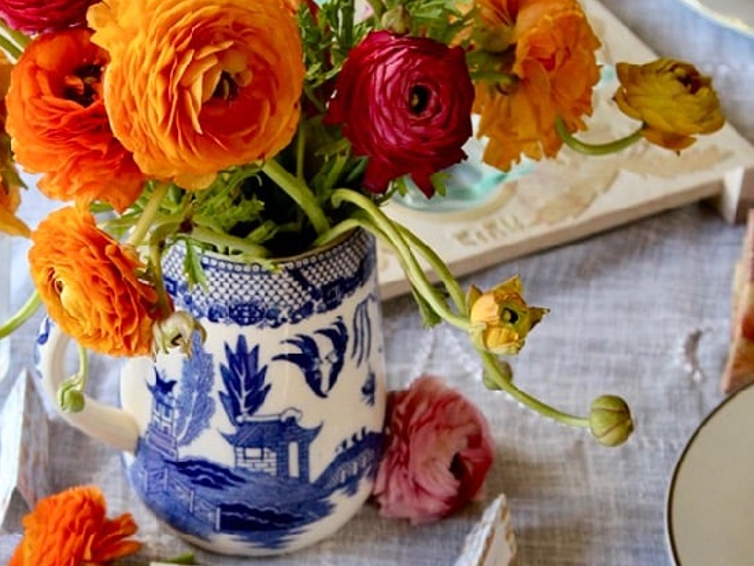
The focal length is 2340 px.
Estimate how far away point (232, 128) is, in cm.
81.5
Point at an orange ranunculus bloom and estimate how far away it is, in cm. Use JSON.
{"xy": [528, 50], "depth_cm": 89.6}
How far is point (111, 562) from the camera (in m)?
1.039
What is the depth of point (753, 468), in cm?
105.6
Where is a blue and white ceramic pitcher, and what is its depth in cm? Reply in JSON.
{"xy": [254, 400], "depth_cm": 97.7}
